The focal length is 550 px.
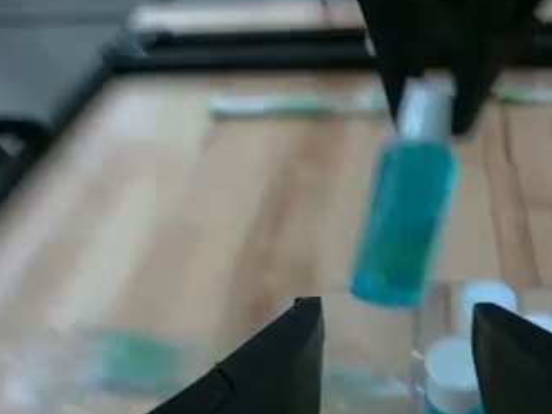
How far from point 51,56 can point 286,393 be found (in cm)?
306.9

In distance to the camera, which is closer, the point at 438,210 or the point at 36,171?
the point at 438,210

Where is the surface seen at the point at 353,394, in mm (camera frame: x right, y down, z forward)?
(43, 103, 291)

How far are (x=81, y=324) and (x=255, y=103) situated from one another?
0.262 m

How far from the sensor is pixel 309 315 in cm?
9.7

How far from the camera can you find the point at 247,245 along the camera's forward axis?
1.292ft

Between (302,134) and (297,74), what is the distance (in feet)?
0.356

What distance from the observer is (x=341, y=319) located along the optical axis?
0.330m

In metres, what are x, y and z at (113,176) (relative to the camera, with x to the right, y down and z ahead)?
(-0.135, -0.025, 0.484)

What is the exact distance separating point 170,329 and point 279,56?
33.2 cm

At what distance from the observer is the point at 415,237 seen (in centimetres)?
21.2

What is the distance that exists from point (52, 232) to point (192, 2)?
2.938m

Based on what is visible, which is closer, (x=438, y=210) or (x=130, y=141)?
(x=438, y=210)

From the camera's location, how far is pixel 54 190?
483 mm

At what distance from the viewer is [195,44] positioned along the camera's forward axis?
634 mm

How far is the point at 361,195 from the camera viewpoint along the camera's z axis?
412 millimetres

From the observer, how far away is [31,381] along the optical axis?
0.338 metres

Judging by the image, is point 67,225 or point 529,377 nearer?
point 529,377

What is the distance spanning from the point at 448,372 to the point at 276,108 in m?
0.364

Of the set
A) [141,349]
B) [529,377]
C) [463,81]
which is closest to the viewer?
[529,377]

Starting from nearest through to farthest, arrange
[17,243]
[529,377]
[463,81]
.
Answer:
[529,377]
[463,81]
[17,243]

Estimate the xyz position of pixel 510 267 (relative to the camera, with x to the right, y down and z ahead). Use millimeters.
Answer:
(152, 39, 334)

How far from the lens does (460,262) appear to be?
346mm
